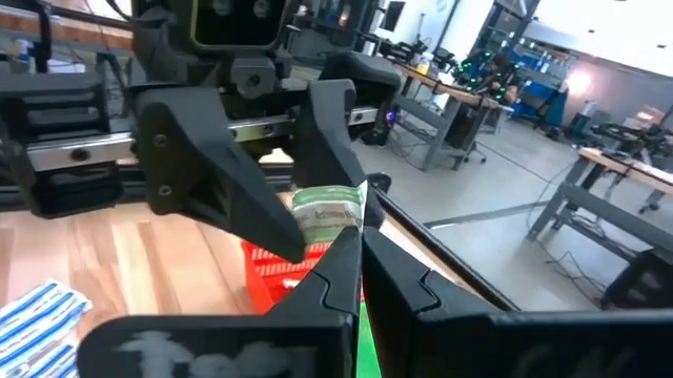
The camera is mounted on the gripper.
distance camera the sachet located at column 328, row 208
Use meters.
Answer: Approx. 0.109 m.
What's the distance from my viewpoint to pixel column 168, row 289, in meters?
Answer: Approx. 0.362 m.
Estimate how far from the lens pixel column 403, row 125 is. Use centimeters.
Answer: Approx. 388.5 cm.
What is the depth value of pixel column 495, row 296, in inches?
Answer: Approx. 19.9 in.
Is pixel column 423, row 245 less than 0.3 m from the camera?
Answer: No.
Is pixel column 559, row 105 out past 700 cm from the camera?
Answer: No.
